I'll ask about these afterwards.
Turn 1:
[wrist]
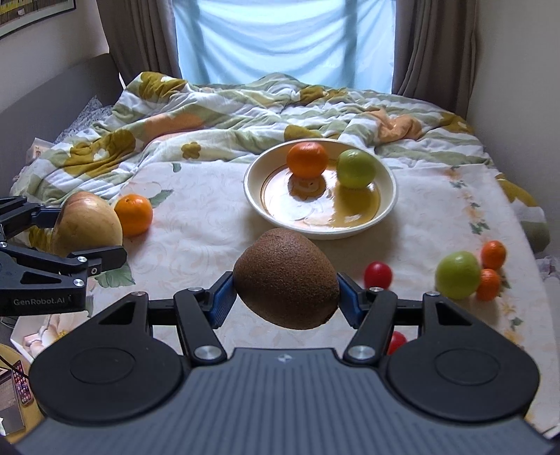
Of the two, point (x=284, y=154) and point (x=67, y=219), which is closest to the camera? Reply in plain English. Point (x=67, y=219) sits closer.
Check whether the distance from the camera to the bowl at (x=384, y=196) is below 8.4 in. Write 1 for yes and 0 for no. 0
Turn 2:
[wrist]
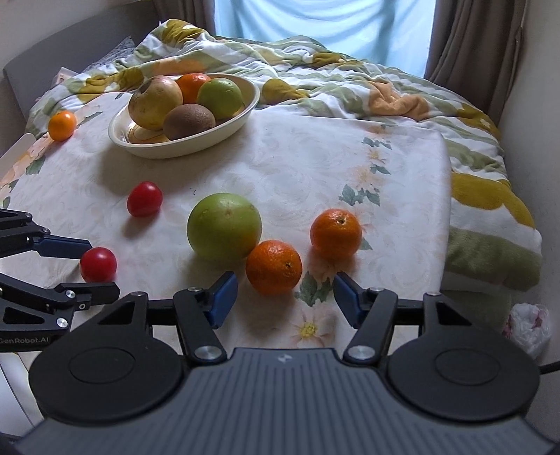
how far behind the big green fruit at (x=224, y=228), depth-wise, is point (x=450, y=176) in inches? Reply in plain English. The gap is 3.0 in.
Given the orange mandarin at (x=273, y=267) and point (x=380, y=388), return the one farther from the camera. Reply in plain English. The orange mandarin at (x=273, y=267) sits farther back.
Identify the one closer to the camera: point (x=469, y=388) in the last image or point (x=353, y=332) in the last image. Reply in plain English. I'd say point (x=469, y=388) in the last image.
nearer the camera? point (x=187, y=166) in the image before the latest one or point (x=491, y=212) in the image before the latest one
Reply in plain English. Pretty sure it's point (x=491, y=212) in the image before the latest one.
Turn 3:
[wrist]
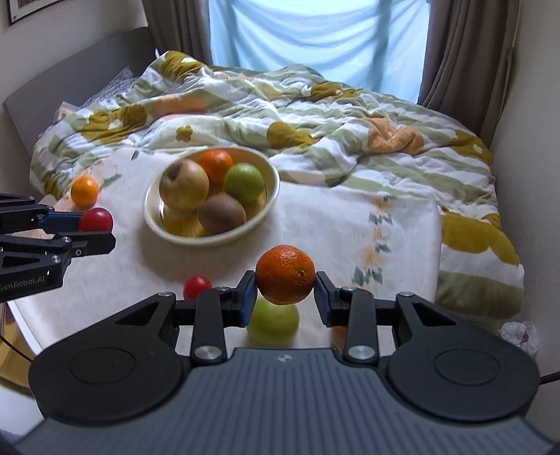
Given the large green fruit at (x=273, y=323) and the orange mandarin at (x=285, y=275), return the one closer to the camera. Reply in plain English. The orange mandarin is closest.
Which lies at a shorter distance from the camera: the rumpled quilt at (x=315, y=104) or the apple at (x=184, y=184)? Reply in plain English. The apple is closest.
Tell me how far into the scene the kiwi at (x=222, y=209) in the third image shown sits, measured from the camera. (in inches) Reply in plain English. Its depth is about 11.7 in.
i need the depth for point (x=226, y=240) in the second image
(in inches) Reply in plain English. 6.0 in or so.
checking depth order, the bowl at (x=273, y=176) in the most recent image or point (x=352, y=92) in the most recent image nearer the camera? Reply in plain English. The bowl at (x=273, y=176) in the most recent image, it seems.
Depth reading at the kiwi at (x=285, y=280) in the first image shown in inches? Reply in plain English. Maybe 4.2 in.
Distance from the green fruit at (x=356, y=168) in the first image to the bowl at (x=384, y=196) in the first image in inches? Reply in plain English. Straight line: 2.0 in.
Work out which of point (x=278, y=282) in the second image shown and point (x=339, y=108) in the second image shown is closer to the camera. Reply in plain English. Point (x=278, y=282) in the second image shown is closer to the camera.
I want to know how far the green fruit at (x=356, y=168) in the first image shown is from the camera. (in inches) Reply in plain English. That's 12.3 in.
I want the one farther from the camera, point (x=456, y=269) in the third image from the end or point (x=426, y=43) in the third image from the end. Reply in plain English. It's point (x=426, y=43) in the third image from the end.
